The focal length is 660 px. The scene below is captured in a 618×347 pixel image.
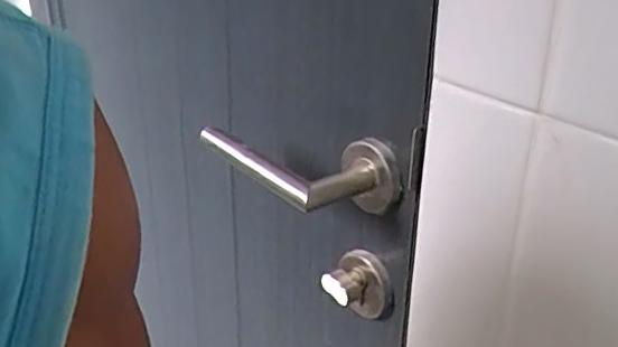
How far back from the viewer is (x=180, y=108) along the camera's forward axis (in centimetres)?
66.7

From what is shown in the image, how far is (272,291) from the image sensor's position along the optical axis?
64.2cm

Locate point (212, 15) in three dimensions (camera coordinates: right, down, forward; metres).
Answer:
(-0.085, -0.140, 0.583)

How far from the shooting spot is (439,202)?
423 millimetres

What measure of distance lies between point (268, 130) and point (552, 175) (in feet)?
0.972

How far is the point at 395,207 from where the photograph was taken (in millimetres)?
460

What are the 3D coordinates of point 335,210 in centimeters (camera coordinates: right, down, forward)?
(2.0, 2.8, 50.0)

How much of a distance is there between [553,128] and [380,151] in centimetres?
16.2

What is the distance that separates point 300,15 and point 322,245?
0.182 m

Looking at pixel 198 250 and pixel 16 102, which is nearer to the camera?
pixel 16 102

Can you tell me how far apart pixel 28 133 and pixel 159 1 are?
0.493 meters

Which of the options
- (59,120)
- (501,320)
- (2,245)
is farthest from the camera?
(501,320)

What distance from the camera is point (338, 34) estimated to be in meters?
0.458

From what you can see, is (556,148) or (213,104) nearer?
(556,148)

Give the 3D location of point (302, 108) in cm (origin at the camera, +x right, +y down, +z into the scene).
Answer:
(-0.5, -5.3, 53.0)

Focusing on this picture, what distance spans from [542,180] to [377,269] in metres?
0.188

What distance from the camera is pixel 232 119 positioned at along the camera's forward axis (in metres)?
0.607

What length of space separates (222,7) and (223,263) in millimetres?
276

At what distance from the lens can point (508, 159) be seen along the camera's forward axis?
34.8cm

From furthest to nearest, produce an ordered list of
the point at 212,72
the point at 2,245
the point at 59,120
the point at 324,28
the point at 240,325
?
1. the point at 240,325
2. the point at 212,72
3. the point at 324,28
4. the point at 59,120
5. the point at 2,245

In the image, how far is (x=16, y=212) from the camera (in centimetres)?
17.4

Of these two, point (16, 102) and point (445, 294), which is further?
point (445, 294)

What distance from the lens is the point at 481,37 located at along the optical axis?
1.068 ft
